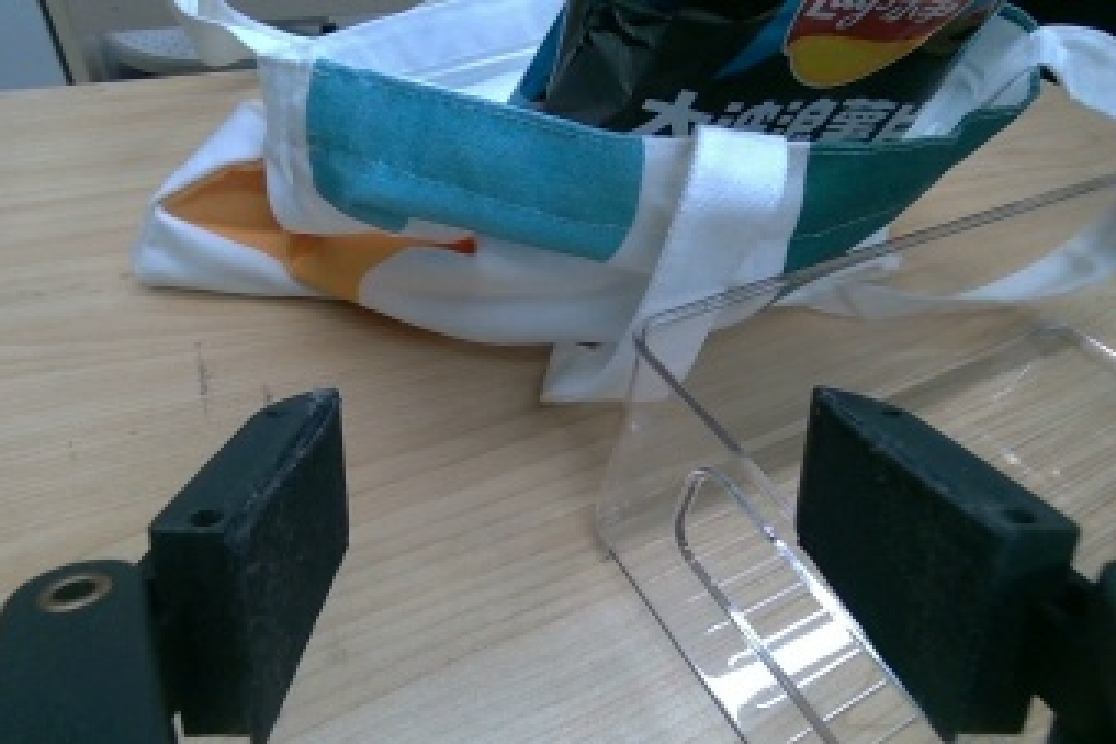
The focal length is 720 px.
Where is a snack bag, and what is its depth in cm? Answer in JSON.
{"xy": [804, 70], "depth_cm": 19.8}
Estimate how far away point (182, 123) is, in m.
0.40
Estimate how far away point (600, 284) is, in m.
0.20
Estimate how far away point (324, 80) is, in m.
0.19
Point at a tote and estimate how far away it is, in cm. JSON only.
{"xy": [380, 189], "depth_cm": 19.1}
